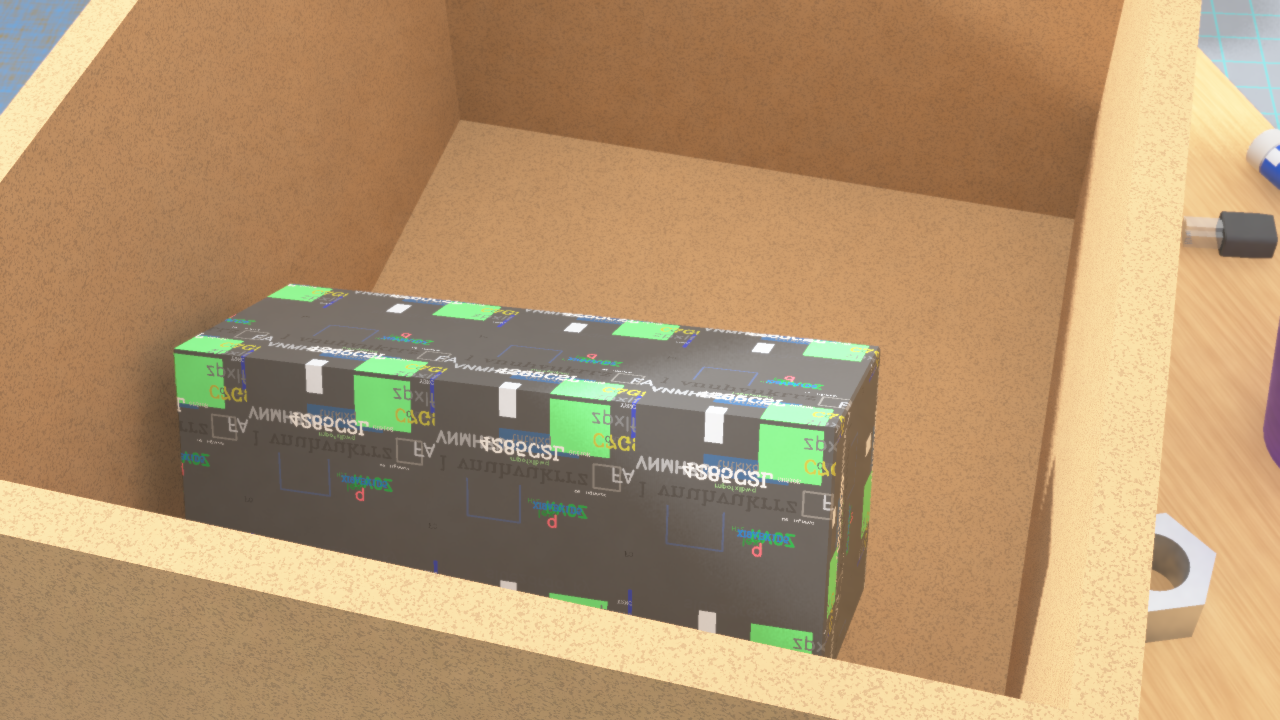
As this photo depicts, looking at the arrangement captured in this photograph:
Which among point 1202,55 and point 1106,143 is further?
point 1202,55

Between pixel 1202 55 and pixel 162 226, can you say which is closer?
pixel 162 226

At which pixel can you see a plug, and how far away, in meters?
(1232,234), 0.708 meters

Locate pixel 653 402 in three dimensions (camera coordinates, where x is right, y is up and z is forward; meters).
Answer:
(0.004, -0.012, 0.477)

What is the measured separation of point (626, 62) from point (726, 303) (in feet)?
0.376

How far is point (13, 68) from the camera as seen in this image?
2.177 metres

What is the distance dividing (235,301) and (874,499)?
0.239m

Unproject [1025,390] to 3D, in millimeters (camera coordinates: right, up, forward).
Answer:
(149, -12, 667)

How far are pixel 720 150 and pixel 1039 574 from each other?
304 millimetres

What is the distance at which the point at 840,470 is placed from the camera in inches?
18.69

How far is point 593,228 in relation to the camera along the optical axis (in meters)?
0.732

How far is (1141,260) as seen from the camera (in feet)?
1.338

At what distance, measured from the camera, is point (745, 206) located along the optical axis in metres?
0.739

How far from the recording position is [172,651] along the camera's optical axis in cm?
38.0

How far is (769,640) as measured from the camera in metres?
0.487

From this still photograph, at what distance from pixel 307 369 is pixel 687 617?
13.1cm

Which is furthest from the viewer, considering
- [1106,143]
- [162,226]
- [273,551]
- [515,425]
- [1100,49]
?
[1100,49]

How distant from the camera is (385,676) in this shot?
1.191 feet
